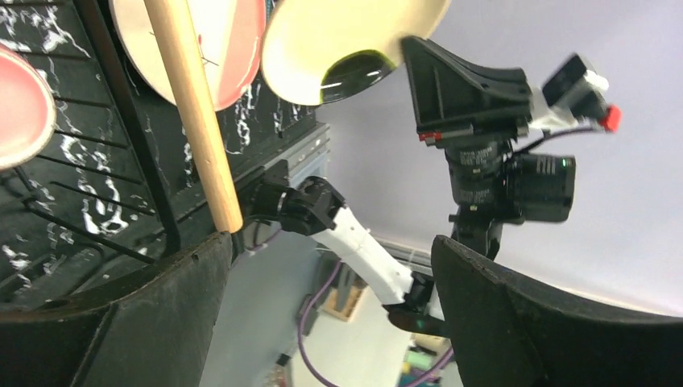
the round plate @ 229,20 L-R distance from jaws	Left by 12.3 cm
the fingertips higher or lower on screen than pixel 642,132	Lower
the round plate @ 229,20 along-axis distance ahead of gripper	33.8 cm
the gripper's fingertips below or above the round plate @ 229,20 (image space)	Below
